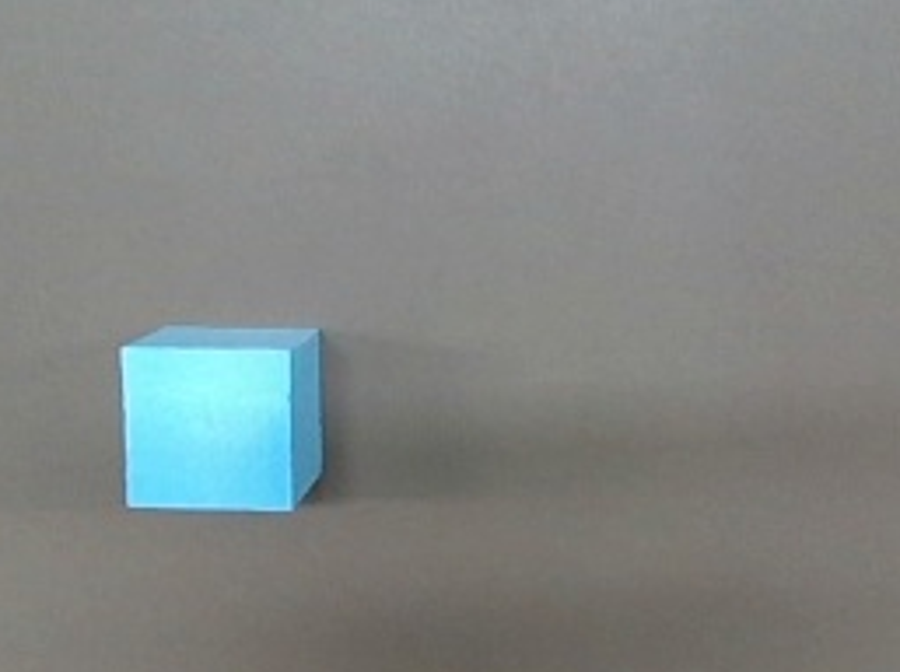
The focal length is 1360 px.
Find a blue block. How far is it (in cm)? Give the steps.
Position in the image: (222, 400)
Edges: (220, 330), (220, 509)
Span in the image = 509 - 330 = 179 px
True span: about 6.4 cm
Depth = focal length * true span / span in the image = 1360 * 6.4 / 179 = 48.6 cm
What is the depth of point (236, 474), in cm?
48.2
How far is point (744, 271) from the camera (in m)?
0.52
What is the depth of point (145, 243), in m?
0.52
